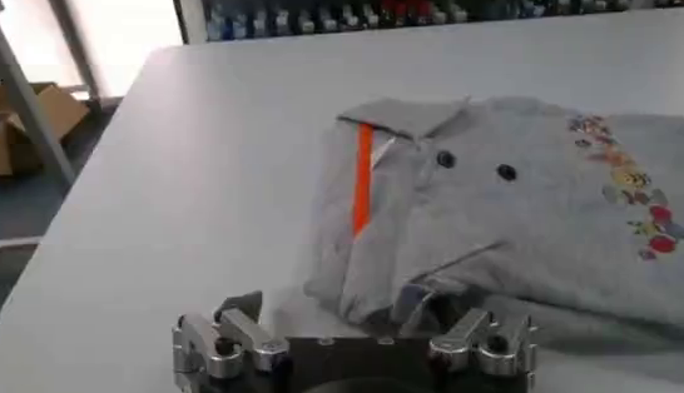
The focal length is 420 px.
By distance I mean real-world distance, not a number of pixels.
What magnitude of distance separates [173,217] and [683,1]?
6.043ft

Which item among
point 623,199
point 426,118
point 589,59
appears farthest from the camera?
point 589,59

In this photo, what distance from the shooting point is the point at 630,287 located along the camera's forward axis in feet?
0.732

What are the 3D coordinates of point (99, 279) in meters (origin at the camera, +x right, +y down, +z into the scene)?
(-0.154, 0.053, 0.254)

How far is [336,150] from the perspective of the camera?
31.5 centimetres

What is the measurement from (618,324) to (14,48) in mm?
2374

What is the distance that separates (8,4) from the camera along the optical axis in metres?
1.683

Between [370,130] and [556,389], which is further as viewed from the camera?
[370,130]

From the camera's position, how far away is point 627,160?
0.302m

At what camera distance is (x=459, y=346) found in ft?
0.485

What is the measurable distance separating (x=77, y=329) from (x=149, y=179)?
0.464 feet

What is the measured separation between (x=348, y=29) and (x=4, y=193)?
1438 millimetres

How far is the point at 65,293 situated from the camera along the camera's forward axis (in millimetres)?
246

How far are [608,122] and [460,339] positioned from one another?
280mm

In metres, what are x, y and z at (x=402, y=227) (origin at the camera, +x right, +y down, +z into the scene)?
(0.036, 0.018, 0.249)

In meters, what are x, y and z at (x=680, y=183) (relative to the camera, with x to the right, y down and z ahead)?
(0.227, -0.009, 0.286)

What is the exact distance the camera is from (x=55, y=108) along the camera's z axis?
1718 mm

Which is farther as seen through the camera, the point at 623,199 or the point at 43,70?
the point at 43,70

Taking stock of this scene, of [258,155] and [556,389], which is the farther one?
[258,155]

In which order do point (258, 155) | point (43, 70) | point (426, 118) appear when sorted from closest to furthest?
point (426, 118)
point (258, 155)
point (43, 70)

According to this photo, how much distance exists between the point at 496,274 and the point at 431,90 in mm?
275

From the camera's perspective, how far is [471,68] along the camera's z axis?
1.627 ft

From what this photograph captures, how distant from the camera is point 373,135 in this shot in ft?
1.034
